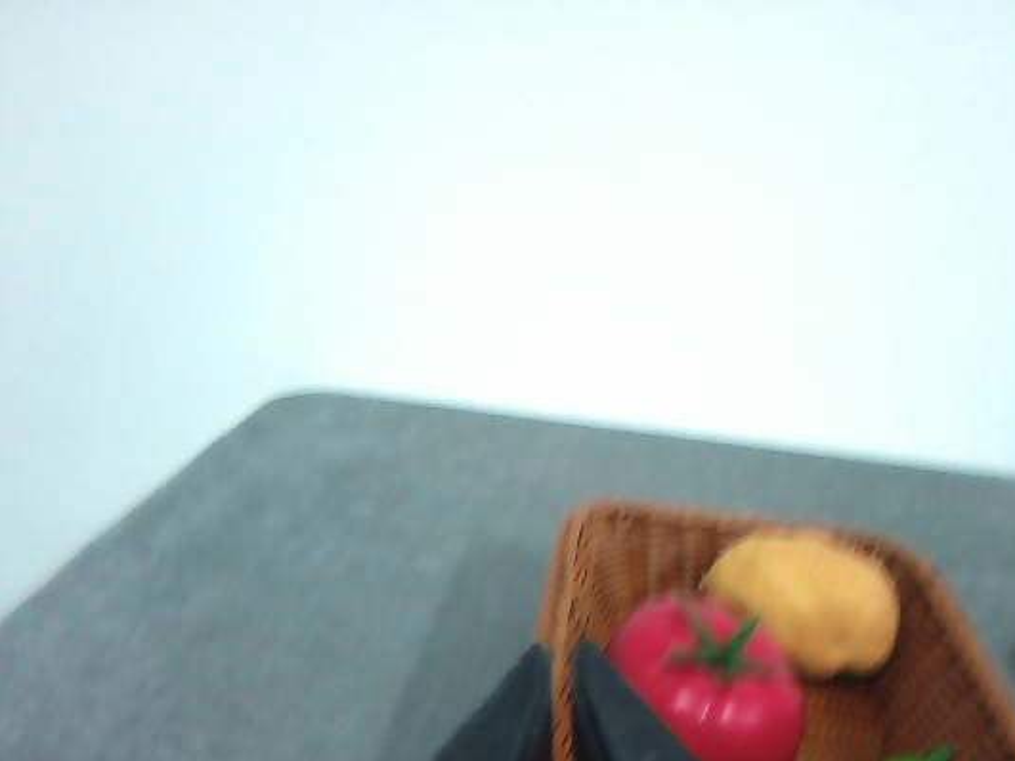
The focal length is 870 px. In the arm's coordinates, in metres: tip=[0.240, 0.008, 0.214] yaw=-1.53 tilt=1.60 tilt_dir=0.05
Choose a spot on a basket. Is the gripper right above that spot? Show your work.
Basket: at (597, 576)
Going straight down, the gripper lands: below the picture
Gap right in the picture ~ 0.029 m
Gap up in the picture ~ 0.307 m
Picture right, in the arm's axes = (cos(yaw), sin(yaw)) = (cos(-1.53), sin(-1.53)) = (0.041, -0.999)
Picture up, in the arm's axes = (-sin(yaw), cos(yaw)) = (0.999, 0.041)
Move = gap right * picture right + gap up * picture up = 0.029 * (0.041, -0.999) + 0.307 * (0.999, 0.041) = (0.308, -0.016) m
New position = tip + move = (0.240, 0.008) + (0.308, -0.016) = (0.548, -0.008) m
Distance to move = sqrt(0.308**2 + (-0.016)**2) = 0.308 m
Lined up (within 0.02 m)? 0.308 >= 0.02, so no
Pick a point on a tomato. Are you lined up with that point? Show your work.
Tomato: at (712, 691)
Going straight down, the gripper lands: below the picture
Gap right in the picture ~ 0.064 m
Gap up in the picture ~ 0.172 m
Picture right, in the arm's axes = (cos(yaw), sin(yaw)) = (cos(-1.53), sin(-1.53)) = (0.041, -0.999)
Picture up, in the arm's axes = (-sin(yaw), cos(yaw)) = (0.999, 0.041)
Move = gap right * picture right + gap up * picture up = 0.064 * (0.041, -0.999) + 0.172 * (0.999, 0.041) = (0.174, -0.057) m
New position = tip + move = (0.240, 0.008) + (0.174, -0.057) = (0.414, -0.049) m
Distance to move = sqrt(0.174**2 + (-0.057)**2) = 0.183 m
Lined up (within 0.02 m)? 0.183 >= 0.02, so no
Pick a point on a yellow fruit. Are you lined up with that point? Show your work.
Yellow fruit: at (807, 603)
Going straight down, the gripper lands: below the picture
Gap right in the picture ~ 0.126 m
Gap up in the picture ~ 0.264 m
Picture right, in the arm's axes = (cos(yaw), sin(yaw)) = (cos(-1.53), sin(-1.53)) = (0.041, -0.999)
Picture up, in the arm's axes = (-sin(yaw), cos(yaw)) = (0.999, 0.041)
Move = gap right * picture right + gap up * picture up = 0.126 * (0.041, -0.999) + 0.264 * (0.999, 0.041) = (0.269, -0.115) m
New position = tip + move = (0.240, 0.008) + (0.269, -0.115) = (0.509, -0.107) m
Distance to move = sqrt(0.269**2 + (-0.115)**2) = 0.293 m
Lined up (within 0.02 m)? 0.293 >= 0.02, so no
